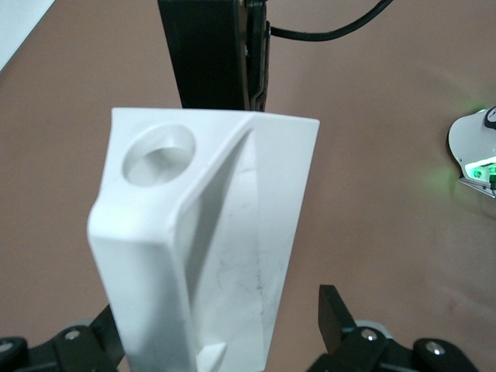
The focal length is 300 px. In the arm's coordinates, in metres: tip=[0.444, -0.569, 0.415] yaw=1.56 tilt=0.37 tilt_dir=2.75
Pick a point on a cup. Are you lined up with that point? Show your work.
Cup: at (209, 232)
Spot straight below the gripper: (231, 302)
Error right in the image ≈ -0.012 m
Error up in the image ≈ 0.033 m
Image right, in the arm's axes = (cos(yaw), sin(yaw)) = (cos(1.56), sin(1.56)) = (0.011, 1.000)
Image up, in the arm's axes = (-sin(yaw), cos(yaw)) = (-1.000, 0.011)
Move = error right * image right + error up * image up = -0.012 * (0.011, 1.000) + 0.033 * (-1.000, 0.011) = (-0.033, -0.012) m
New position = tip + move = (0.444, -0.569) + (-0.033, -0.012) = (0.411, -0.581) m
Length of the move = sqrt((-0.033)^2 + (-0.012)^2) = 0.035 m
Lined up (within 0.02 m)? 0.035 >= 0.02, so no
